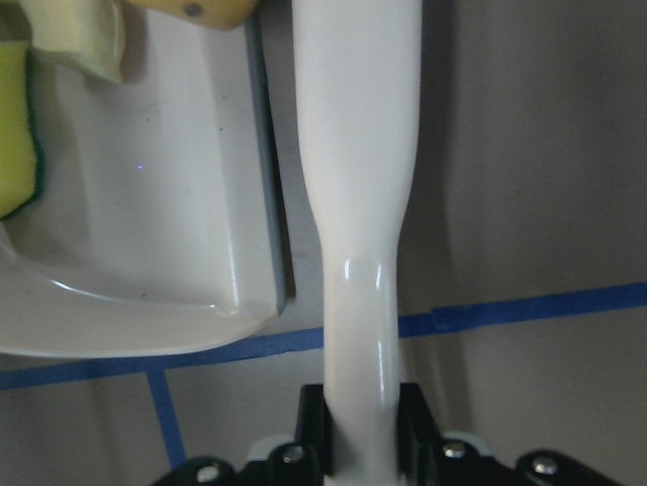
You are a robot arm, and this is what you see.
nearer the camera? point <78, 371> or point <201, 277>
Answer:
point <201, 277>
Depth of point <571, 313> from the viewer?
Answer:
19.5 cm
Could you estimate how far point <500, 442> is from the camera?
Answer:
21.1 cm
